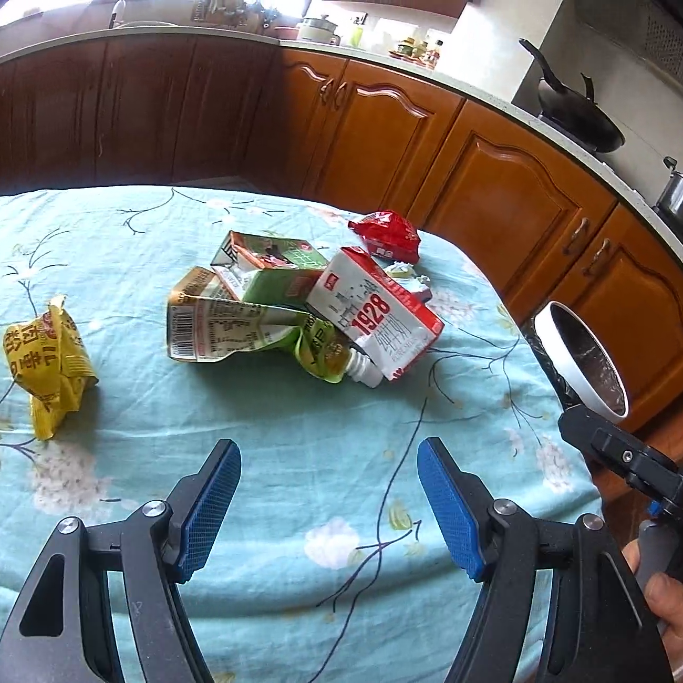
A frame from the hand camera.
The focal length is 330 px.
For the yellow wrapper to end up at the crumpled pouch, does it shift right or left?
Answer:
right
From the viewpoint of the camera, is the yellow wrapper to the right or left of the red-and-white milk carton at (x=377, y=316)?
Answer:
left
Quick check: is the red-and-white milk carton at (x=377, y=316) less than 0.03 m wide?
Answer:
no
On the image's horizontal axis, does the green carton at (x=272, y=263) fall left or right of the yellow wrapper?
Answer:
right
Is the crumpled pouch closer to the camera than the yellow wrapper? Answer closer if so, farther if not.
Answer:
farther
does moving the yellow wrapper to the green carton at (x=272, y=263) mean bringing it closer to the camera or farther from the camera?
Answer:
farther
